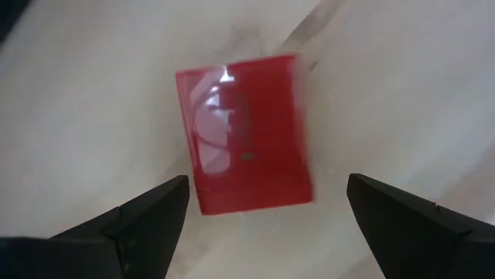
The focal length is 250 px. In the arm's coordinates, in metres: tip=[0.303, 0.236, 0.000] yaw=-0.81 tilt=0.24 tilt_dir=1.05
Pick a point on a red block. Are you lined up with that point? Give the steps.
Red block: pixel (247, 132)
Where the gripper would land: (272, 185)
Offset right in the picture ~ -0.009 m
Offset up in the picture ~ 0.024 m
Picture right, in the arm's axes = (cos(yaw), sin(yaw)) = (cos(-0.81), sin(-0.81)) = (0.689, -0.724)
Picture up, in the arm's axes = (-sin(yaw), cos(yaw)) = (0.724, 0.689)
Move = offset right * picture right + offset up * picture up = -0.009 * (0.689, -0.724) + 0.024 * (0.724, 0.689) = (0.011, 0.023) m
Goal = tip + move = (0.303, 0.236) + (0.011, 0.023) = (0.314, 0.259) m
Length of the move = sqrt(0.011**2 + 0.023**2) = 0.025 m
Lined up (within 0.02 m)? 0.025 >= 0.02, so no
